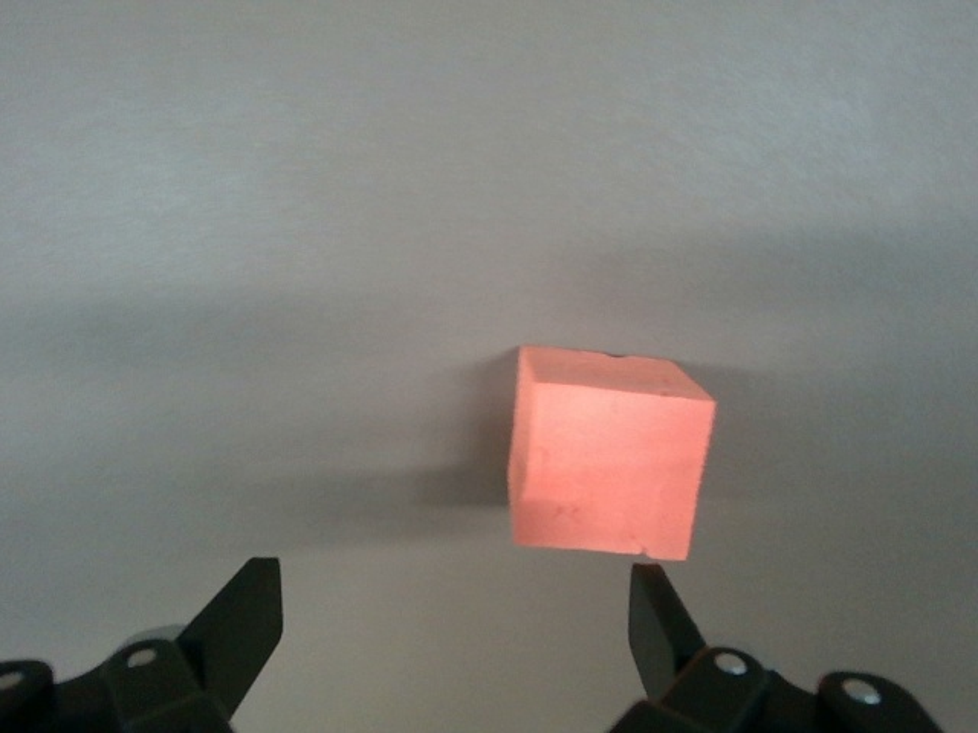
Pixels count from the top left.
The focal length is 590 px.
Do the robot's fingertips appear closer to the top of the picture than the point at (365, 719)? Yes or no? Yes.
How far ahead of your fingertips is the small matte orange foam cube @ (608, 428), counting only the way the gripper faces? Something like 0.034 m.
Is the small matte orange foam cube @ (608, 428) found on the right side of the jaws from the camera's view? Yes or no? Yes
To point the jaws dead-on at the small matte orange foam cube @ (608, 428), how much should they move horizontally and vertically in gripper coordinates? Go 0.048 m to the right and 0.041 m up.
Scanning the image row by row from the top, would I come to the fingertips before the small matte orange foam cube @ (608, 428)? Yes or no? No.
